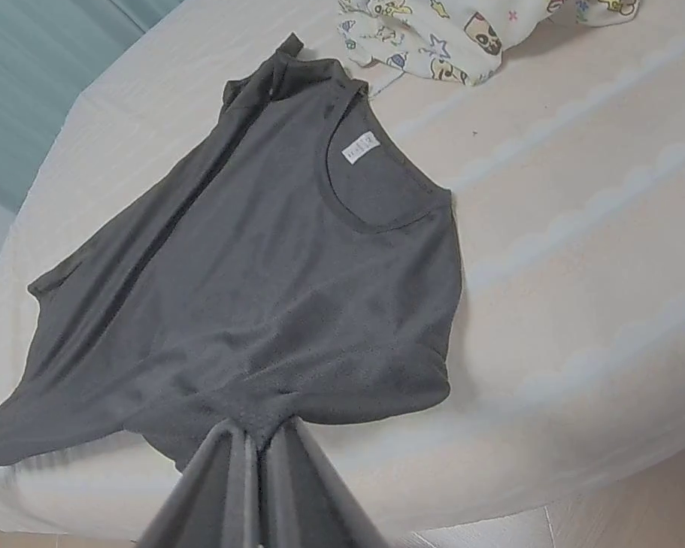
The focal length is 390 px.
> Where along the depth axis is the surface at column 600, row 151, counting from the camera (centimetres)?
About 24.1 centimetres.
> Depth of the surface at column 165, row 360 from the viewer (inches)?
About 12.3 inches.
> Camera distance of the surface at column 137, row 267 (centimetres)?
About 40.7 centimetres.
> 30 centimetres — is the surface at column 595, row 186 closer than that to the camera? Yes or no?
Yes.
